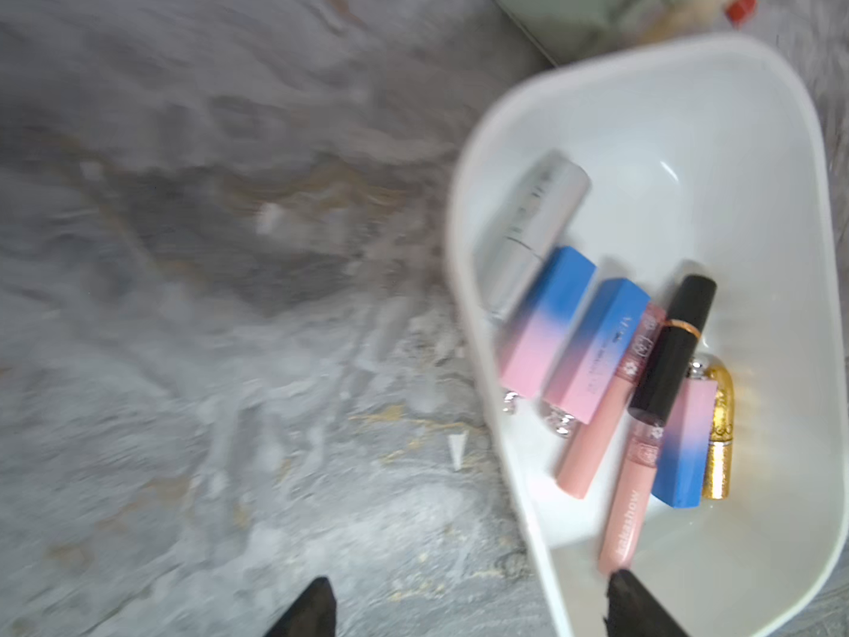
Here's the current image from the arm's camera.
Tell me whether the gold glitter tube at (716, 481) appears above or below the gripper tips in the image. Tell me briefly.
In the image, the gold glitter tube at (716, 481) is above the gripper tips.
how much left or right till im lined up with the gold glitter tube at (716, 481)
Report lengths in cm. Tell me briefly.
Close to 14.2 centimeters right.
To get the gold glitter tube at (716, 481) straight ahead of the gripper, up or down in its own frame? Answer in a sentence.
Move the gripper down.
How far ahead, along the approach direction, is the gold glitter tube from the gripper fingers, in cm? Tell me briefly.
Roughly 11.7 centimeters ahead of the tips.
